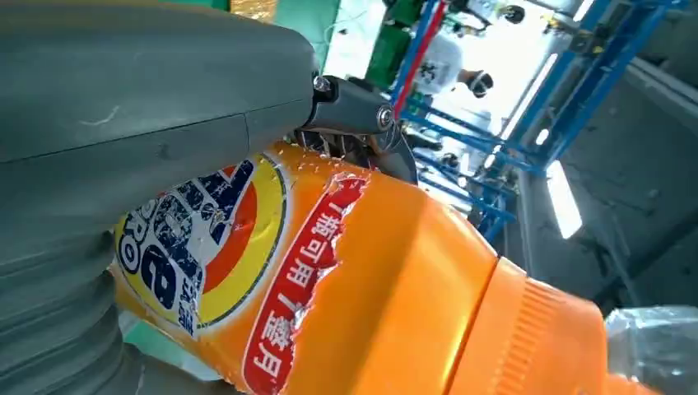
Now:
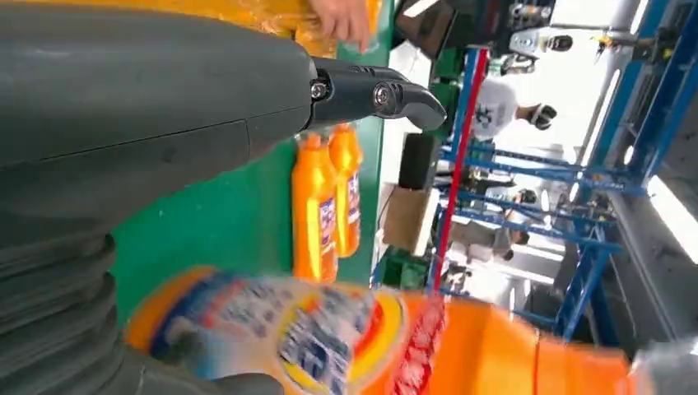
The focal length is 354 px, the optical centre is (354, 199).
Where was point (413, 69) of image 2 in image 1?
[368, 10]
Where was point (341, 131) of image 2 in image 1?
hidden
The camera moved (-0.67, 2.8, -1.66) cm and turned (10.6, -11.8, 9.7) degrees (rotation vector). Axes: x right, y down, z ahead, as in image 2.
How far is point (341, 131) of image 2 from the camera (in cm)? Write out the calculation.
In image 1: hidden, so can't triangulate
Depth ~ 65.8 cm
